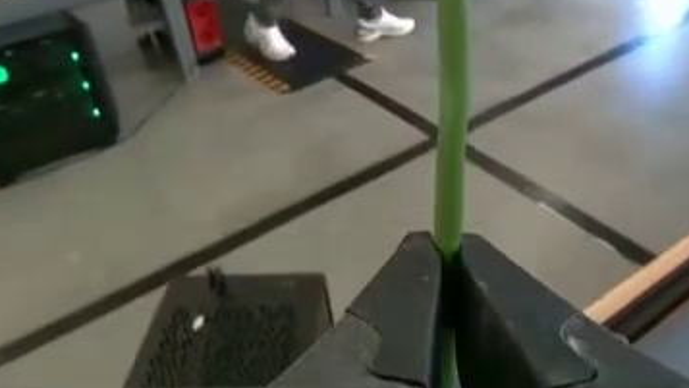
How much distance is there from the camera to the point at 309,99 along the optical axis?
2.616 m

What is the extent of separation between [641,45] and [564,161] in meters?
1.031

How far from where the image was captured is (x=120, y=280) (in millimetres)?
1856

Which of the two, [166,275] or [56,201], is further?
[56,201]

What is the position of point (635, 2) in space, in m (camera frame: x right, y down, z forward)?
(1.517, -0.993, 3.094)

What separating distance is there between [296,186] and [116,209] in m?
0.600

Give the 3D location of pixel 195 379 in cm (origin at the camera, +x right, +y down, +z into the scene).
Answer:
(-18.6, 23.3, 82.1)

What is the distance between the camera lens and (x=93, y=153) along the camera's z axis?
8.032 feet

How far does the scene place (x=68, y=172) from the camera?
235.2 cm

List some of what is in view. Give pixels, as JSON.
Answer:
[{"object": "thin green stem", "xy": [452, 33]}]

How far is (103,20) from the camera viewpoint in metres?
3.394

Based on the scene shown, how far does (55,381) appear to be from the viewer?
1.592 metres

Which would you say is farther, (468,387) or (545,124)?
(545,124)

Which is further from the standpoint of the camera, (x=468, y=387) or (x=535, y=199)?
(x=535, y=199)

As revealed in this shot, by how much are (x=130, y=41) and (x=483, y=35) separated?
1.806 meters

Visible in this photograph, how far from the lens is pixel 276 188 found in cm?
214.1

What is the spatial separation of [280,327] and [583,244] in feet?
3.806

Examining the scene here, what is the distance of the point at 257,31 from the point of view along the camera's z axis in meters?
2.886
